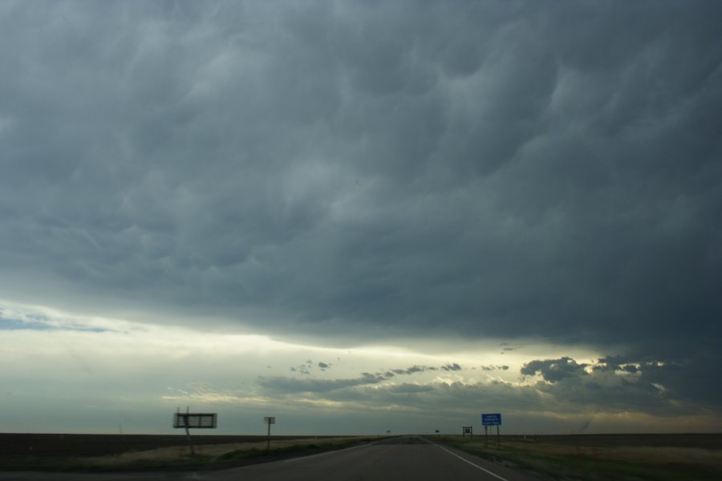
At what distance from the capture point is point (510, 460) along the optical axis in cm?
4041

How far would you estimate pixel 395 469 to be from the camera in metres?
28.9

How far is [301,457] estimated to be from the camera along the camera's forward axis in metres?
44.4

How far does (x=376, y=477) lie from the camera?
23.8 m

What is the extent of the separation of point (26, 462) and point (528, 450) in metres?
50.5

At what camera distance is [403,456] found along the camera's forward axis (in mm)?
43000

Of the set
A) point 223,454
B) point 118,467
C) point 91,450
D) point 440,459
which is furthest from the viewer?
point 91,450

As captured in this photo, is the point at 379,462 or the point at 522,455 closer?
the point at 379,462

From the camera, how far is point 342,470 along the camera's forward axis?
89.8ft

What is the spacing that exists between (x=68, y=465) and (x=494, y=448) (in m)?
53.3

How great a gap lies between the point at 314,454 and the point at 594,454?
86.7 feet

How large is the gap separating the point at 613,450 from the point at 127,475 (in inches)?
2714

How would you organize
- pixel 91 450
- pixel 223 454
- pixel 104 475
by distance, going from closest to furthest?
pixel 104 475
pixel 223 454
pixel 91 450

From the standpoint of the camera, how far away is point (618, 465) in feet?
120

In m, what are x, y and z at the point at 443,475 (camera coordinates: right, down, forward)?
(3.99, 11.42, 24.91)

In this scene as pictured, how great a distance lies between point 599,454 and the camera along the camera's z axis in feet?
187

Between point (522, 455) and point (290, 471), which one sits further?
point (522, 455)

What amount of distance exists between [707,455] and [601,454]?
12.5 metres

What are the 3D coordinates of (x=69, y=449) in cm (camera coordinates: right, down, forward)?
(-4370, 3132, 7694)

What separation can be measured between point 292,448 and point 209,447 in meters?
24.6

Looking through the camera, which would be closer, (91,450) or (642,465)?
(642,465)

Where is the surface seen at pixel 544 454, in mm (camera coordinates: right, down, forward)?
(17686, 20704, 49531)

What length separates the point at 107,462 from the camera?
3469cm
